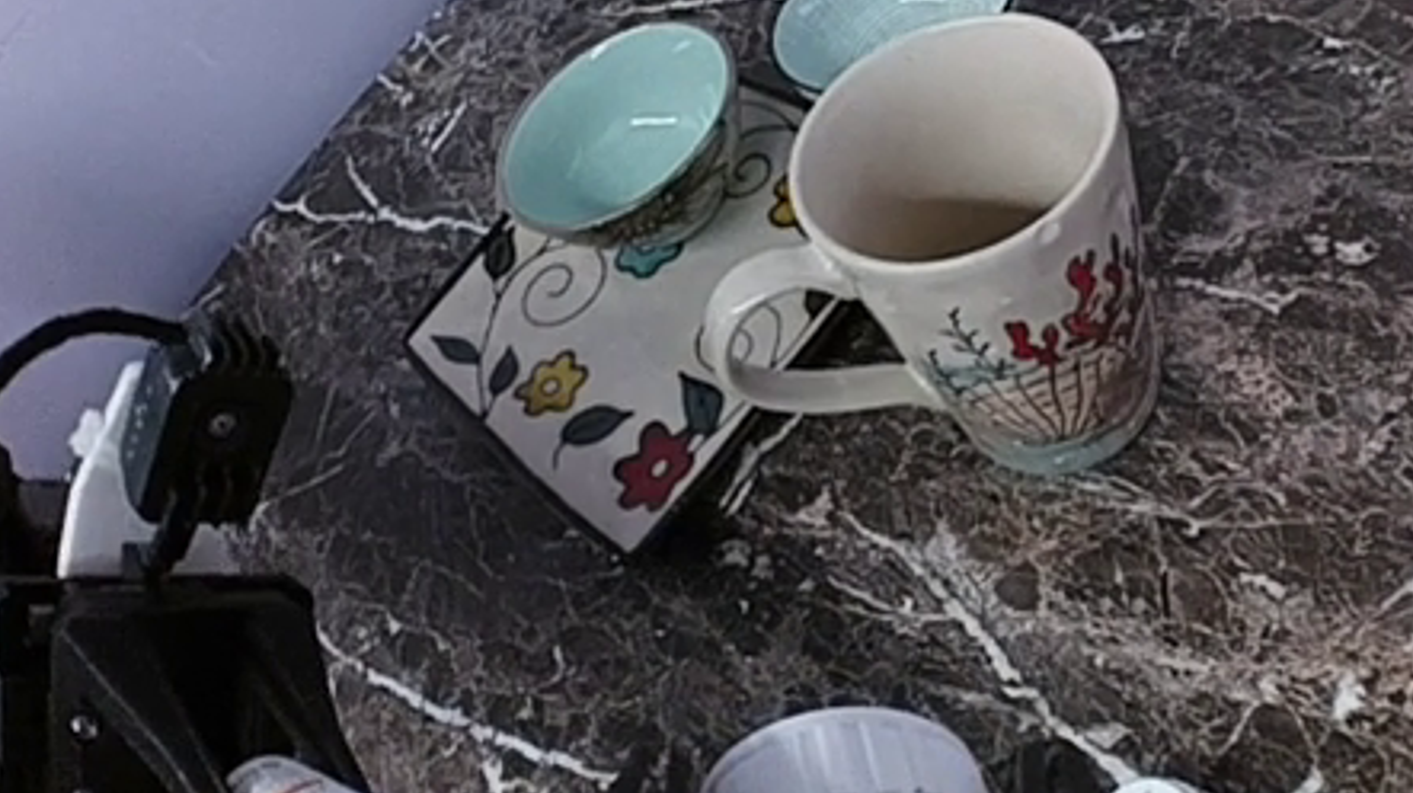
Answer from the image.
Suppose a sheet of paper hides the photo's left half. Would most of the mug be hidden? no
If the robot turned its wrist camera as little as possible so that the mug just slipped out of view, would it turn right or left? left
